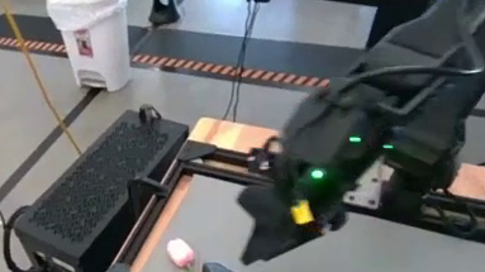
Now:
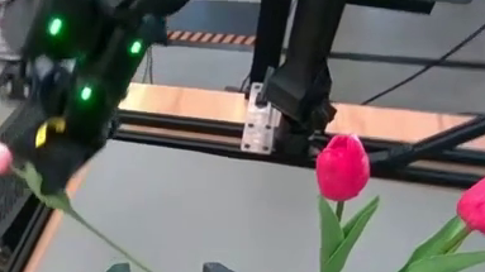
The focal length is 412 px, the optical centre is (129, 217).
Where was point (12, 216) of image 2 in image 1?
[90, 239]
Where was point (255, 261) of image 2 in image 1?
out of view
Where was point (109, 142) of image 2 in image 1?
[204, 179]
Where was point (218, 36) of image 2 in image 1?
[302, 78]
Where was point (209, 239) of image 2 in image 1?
out of view
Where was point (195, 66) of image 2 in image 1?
[276, 106]
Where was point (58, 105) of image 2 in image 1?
moved
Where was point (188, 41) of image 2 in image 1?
[270, 81]
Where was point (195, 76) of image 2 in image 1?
[276, 116]
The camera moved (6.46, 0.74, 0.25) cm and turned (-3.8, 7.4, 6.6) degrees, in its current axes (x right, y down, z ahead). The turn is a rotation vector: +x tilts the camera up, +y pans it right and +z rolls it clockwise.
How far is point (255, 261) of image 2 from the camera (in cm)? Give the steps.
Match in image 1: out of view, so can't triangulate
Depth by eye ≈ 58.7 cm
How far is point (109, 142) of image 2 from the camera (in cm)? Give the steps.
Match in image 1: (204, 179)
Lens distortion: small
Corrected for the turn = (204, 179) rotated by (3.8, -7.4, -6.6) degrees = (144, 147)
Disparity in x = 144 - 109 = 35 px
Pixels from centre = 144 - 129 = 15 px
Depth = (focal length * move right - pixels from centre * move ahead) / disparity = (412 * 6.46 - 15 * 0.25) / 35 = (2661.52 - 3.75) / 35 = 2657.77 / 35 = 75.9 cm
